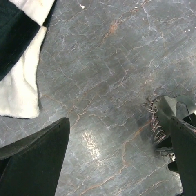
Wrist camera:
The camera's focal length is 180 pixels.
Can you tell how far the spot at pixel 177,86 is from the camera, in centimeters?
Approximately 30.0 cm.
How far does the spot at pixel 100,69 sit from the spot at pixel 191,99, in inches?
Approximately 6.9 in.
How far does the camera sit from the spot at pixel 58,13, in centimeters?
Approximately 27.7 cm.
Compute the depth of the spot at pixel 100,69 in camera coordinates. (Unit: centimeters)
Approximately 28.9 cm.
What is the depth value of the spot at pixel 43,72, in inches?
Approximately 11.2 in.
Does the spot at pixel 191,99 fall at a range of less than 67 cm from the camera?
Yes.
